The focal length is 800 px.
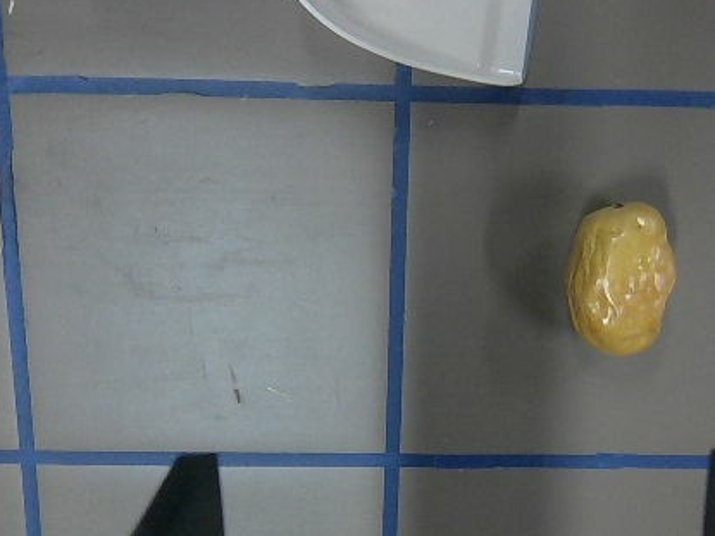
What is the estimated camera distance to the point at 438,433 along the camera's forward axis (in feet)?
1.683

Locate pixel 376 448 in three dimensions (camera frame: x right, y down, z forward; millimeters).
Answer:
(12, 118, 514)

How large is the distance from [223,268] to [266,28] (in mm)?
149

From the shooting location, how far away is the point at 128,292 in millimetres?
507

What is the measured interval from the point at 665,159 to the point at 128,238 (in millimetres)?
341

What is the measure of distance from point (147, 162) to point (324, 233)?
11.7 cm

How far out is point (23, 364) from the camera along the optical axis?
0.513m

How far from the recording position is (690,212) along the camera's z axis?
0.499 m

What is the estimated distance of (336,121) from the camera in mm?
495

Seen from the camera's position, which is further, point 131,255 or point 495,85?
point 131,255

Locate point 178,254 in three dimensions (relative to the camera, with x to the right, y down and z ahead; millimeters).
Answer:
(-112, -8, 504)

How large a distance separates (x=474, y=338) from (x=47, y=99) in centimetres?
30.2

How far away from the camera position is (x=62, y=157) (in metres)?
0.500

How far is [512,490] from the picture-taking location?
1.692ft

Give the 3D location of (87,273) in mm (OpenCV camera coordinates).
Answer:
(-168, 3, 506)

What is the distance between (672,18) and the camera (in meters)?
0.488

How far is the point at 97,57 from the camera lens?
494mm

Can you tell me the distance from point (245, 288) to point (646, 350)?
26.1cm

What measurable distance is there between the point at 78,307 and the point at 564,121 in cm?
32.6

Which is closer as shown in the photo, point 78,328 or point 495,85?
point 495,85
